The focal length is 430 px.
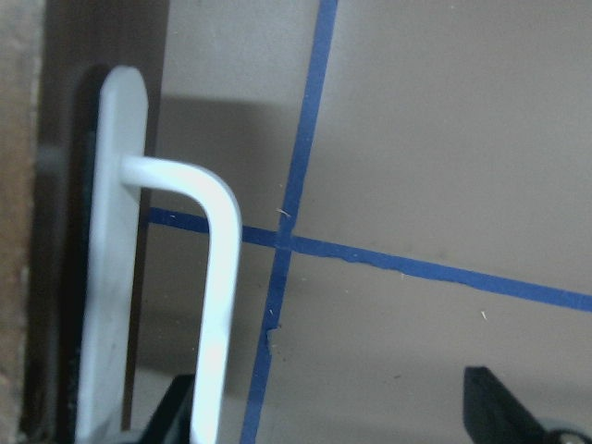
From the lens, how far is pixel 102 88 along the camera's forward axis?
11.5 cm

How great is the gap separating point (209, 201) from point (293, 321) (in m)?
0.159

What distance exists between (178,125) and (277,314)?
0.417 feet

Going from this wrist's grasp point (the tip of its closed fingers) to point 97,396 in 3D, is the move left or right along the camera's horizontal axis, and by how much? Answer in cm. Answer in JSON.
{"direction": "left", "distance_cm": 6.9}

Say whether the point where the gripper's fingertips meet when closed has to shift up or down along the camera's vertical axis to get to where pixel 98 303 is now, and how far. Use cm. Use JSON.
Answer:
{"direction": "up", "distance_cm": 3.6}

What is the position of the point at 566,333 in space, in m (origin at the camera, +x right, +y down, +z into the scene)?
(0.157, 0.064, 0.249)

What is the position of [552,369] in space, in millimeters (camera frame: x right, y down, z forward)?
(150, 86, 252)

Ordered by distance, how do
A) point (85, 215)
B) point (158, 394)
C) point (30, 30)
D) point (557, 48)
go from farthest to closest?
point (158, 394) → point (557, 48) → point (85, 215) → point (30, 30)

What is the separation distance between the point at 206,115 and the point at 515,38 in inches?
6.97

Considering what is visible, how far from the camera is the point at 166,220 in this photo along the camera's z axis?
25.8 cm

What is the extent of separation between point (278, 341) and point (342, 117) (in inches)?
5.44

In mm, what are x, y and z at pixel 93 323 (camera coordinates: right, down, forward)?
(-56, 27, 118)

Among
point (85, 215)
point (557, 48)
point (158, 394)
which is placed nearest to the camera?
point (85, 215)

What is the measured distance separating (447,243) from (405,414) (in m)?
0.107

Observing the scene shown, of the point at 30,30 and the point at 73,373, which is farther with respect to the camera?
the point at 73,373

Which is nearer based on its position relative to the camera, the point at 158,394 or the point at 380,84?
the point at 380,84

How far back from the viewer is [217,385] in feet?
0.400

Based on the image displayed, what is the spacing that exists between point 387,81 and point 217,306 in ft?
0.575

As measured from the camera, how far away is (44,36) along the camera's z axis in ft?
0.305

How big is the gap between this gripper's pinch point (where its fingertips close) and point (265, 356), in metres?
0.110

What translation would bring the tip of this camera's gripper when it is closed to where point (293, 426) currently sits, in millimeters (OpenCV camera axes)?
(-14, 69, 106)

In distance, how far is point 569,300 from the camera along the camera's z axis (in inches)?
9.72

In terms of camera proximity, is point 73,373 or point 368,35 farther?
point 368,35

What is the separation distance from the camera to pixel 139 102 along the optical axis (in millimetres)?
121

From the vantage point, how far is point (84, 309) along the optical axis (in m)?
0.119

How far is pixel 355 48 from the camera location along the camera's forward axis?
9.47 inches

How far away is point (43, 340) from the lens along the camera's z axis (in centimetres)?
10.6
